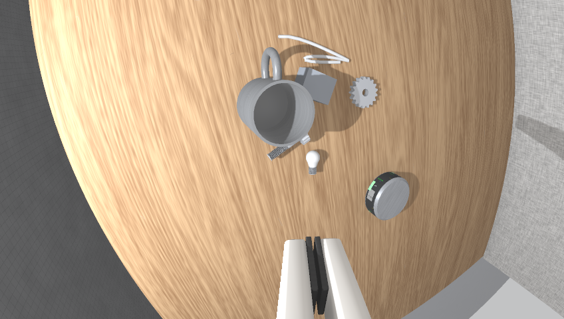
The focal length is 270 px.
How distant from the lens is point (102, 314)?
1.478 ft

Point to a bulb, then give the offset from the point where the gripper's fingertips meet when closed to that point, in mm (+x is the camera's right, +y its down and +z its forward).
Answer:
[312, 161], offset (34, -28, 296)

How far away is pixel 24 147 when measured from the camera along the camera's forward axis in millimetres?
363

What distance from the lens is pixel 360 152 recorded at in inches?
17.01

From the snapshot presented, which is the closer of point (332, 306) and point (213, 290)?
point (332, 306)

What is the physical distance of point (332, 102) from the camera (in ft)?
1.266

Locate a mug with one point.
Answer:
(276,105)

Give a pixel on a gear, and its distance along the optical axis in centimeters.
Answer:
(358, 90), 38.4 centimeters

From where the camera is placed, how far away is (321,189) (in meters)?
0.429

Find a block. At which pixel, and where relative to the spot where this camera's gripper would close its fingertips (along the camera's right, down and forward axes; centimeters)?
[316, 84], offset (3.5, -12.7, 24.7)

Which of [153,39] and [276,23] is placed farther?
[276,23]

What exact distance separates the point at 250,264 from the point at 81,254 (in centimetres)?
41.0

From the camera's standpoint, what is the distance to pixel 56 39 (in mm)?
230

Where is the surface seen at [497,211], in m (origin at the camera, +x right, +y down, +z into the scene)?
(0.766, 0.186, 0.741)

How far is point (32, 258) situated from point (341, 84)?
0.594 meters

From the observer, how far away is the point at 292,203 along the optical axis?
419 millimetres

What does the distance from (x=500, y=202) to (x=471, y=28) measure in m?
0.624

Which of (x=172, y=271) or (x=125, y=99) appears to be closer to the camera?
(x=125, y=99)

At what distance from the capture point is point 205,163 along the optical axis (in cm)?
35.2

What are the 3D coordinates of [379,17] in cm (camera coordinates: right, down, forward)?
(15.3, -22.2, 36.6)

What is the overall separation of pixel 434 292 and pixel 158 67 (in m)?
0.984

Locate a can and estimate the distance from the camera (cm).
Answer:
(387,195), 43.9 cm
